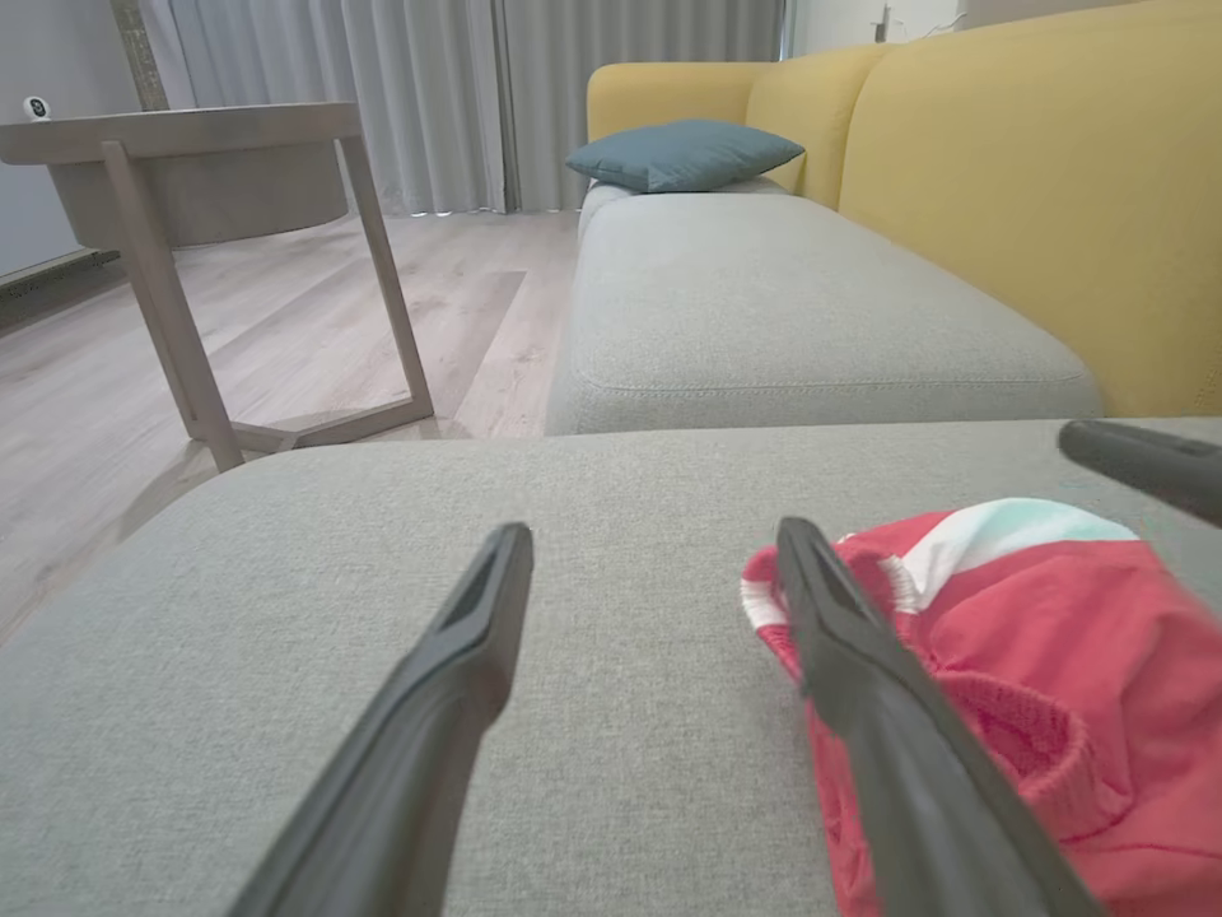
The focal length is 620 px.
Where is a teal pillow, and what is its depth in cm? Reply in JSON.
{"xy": [671, 157], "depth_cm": 152.0}
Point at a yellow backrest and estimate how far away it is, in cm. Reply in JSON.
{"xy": [1169, 163], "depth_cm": 57.1}
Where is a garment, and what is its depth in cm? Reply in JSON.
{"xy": [1124, 704], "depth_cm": 16.5}
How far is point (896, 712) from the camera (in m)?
0.069
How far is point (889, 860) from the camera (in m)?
0.064
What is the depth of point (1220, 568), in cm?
27.3
